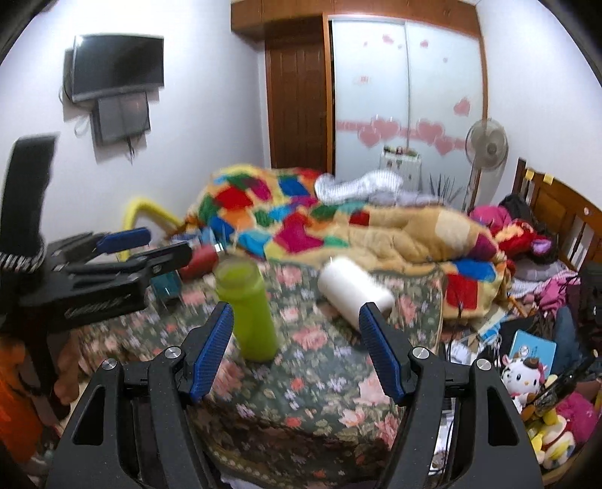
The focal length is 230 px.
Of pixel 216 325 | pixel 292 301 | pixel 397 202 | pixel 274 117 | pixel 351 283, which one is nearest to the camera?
pixel 216 325

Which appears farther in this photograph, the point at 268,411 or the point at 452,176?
the point at 452,176

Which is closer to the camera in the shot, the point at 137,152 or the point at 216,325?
the point at 216,325

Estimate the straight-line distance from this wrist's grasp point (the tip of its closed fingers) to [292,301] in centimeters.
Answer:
32.9

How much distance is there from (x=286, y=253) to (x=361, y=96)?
6.001 ft

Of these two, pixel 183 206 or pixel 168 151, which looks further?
pixel 183 206

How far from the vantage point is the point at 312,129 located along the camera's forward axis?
101.41 inches

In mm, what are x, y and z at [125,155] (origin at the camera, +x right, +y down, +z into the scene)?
(-1055, -583, 1086)

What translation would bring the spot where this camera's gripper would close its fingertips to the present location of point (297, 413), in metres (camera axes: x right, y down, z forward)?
(0.004, 0.195, 0.139)

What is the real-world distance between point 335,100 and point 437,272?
75.66 inches

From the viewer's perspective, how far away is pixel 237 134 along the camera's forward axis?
2290mm

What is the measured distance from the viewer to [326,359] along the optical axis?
0.340 meters

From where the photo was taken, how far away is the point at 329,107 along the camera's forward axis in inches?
72.52

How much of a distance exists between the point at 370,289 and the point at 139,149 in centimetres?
158.3

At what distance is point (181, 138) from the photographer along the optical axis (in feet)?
5.060

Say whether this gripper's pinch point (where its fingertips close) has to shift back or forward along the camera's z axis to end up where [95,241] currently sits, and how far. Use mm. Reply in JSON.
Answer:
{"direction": "forward", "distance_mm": 20}

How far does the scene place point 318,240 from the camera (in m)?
0.801

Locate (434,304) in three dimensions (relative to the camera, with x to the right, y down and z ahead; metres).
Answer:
(0.325, 0.130, 0.459)

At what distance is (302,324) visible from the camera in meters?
0.403

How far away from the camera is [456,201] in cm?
181.0

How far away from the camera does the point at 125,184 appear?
3.777 ft

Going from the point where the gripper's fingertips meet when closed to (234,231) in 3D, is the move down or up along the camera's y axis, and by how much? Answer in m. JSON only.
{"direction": "up", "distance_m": 0.101}

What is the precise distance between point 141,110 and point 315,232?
1322 millimetres

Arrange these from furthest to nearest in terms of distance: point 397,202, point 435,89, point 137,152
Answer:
point 435,89 → point 137,152 → point 397,202

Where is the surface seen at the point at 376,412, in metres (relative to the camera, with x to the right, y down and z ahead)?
(0.117, 0.232, 0.254)

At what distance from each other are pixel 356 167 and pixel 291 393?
7.017 feet

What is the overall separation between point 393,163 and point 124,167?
1.944m
